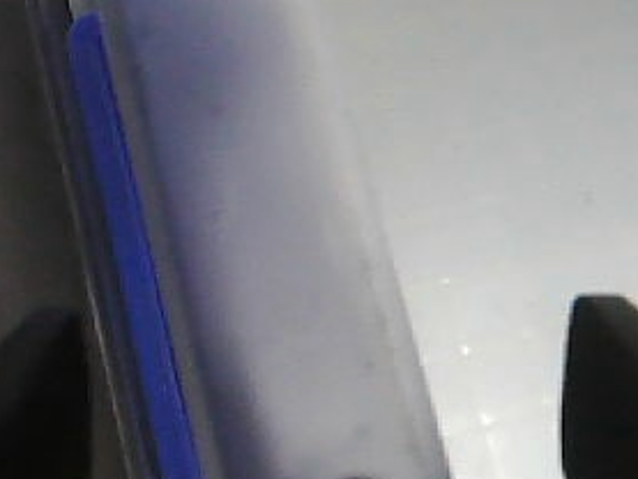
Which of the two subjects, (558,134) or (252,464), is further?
(558,134)

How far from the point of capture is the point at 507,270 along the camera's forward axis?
0.957ft

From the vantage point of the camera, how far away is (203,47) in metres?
0.096

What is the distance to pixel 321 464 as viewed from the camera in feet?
0.315

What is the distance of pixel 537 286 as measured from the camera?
29.2 cm

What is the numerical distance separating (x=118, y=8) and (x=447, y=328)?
0.660ft

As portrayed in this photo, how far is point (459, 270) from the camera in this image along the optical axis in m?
0.290

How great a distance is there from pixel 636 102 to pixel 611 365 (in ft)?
0.697

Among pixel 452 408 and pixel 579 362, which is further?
pixel 452 408

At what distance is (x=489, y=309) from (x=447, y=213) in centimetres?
2.6

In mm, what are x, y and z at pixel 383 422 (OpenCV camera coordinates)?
(5, 15, 98)

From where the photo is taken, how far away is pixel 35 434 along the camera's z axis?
10.1 cm

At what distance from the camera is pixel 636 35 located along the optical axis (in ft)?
1.010

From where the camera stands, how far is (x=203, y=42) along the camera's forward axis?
9.6 cm

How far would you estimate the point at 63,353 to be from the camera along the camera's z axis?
0.357 ft

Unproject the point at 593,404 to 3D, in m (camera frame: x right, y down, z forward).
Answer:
(0.026, 0.016, 0.112)

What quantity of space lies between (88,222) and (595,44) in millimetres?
143

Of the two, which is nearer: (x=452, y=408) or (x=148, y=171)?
(x=148, y=171)

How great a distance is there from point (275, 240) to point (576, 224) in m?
0.208

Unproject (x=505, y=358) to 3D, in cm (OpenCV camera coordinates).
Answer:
(4.6, 2.9, 28.8)
